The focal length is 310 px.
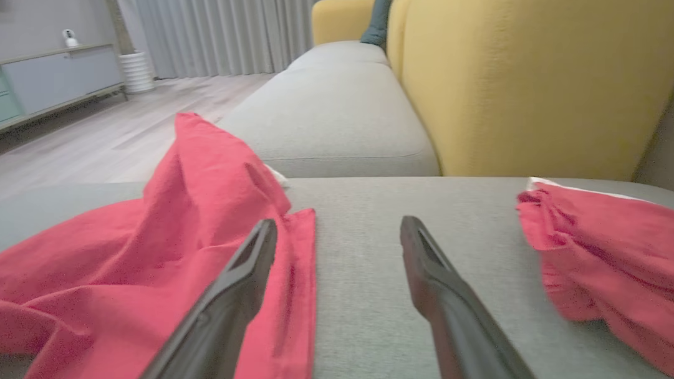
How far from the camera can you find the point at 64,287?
22.2 centimetres

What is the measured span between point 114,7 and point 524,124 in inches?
145.12

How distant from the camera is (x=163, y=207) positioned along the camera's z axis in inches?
10.69

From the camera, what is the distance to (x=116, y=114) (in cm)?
241.7

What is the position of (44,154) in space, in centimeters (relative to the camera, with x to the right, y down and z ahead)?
(-169.0, -20.2, 171.0)

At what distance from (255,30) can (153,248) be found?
12.375 ft

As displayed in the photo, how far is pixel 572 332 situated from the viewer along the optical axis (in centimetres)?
20.4

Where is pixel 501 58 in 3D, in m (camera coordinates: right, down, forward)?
(0.241, -0.192, 0.455)

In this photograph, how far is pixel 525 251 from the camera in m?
0.28

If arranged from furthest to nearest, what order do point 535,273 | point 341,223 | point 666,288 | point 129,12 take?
point 129,12 > point 341,223 > point 535,273 > point 666,288

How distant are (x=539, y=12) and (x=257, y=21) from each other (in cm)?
361.0

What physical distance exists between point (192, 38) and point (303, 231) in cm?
405.0

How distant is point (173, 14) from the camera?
11.228 feet

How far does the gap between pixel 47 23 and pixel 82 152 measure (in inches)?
62.13

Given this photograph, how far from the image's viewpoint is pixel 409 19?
129.0 centimetres

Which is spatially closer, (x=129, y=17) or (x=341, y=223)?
(x=341, y=223)

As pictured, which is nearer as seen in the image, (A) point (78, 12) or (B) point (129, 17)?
(A) point (78, 12)

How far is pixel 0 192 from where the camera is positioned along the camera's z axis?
1.31 m

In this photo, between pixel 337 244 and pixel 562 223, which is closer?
pixel 562 223

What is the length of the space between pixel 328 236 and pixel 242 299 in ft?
0.75

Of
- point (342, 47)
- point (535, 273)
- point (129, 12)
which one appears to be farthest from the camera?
point (129, 12)

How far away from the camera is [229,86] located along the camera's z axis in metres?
3.09

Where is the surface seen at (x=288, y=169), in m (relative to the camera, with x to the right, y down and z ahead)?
(-0.097, -0.040, 0.611)
